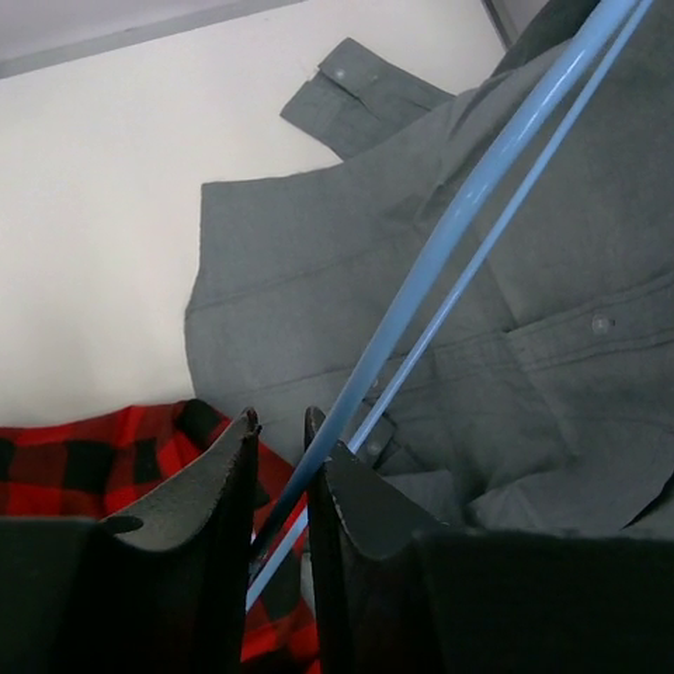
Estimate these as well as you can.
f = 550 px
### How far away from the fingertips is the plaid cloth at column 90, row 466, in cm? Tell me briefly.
31.8 centimetres.

